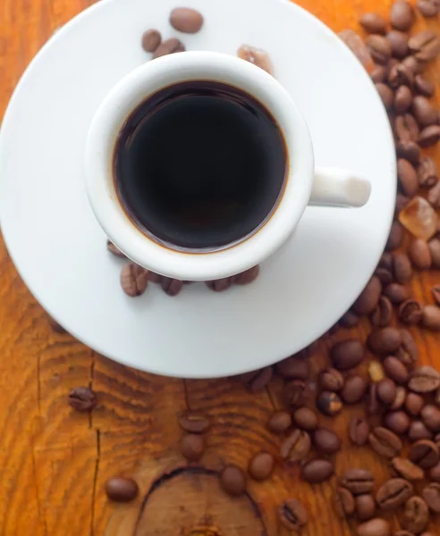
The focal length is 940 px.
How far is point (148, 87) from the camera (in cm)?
25.7
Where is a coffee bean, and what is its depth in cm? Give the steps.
Position in the image: (393, 493)
Edges: (377, 503), (410, 483)
Size in pixels = sqrt((410 - 377)^2 + (503 - 483)^2) = 39 px
Physical size: about 1.4 cm
Depth = focal length * physical size / size in pixels = 940 * 1.4 / 39 = 33.7 cm
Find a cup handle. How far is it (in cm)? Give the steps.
Position in the image: (339, 188)
Edges: (312, 186), (370, 191)
Size in pixels = sqrt((370 - 312)^2 + (191 - 186)^2) = 58 px
Physical size: about 1.6 cm
Depth = focal length * physical size / size in pixels = 940 * 1.6 / 58 = 25.9 cm
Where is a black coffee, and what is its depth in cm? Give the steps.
Position in the image: (200, 165)
Edges: (118, 194), (281, 135)
Size in pixels = sqrt((281 - 118)^2 + (194 - 135)^2) = 173 px
Physical size: about 5.2 cm
Depth = focal length * physical size / size in pixels = 940 * 5.2 / 173 = 28.3 cm
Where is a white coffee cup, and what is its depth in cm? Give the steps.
Position in the image: (286, 207)
Edges: (88, 143), (367, 199)
Size in pixels = sqrt((367 - 88)^2 + (199 - 143)^2) = 285 px
Physical size: about 7.7 cm
Depth = focal length * physical size / size in pixels = 940 * 7.7 / 285 = 25.4 cm
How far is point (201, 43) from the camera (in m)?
0.286
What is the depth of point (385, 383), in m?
0.334
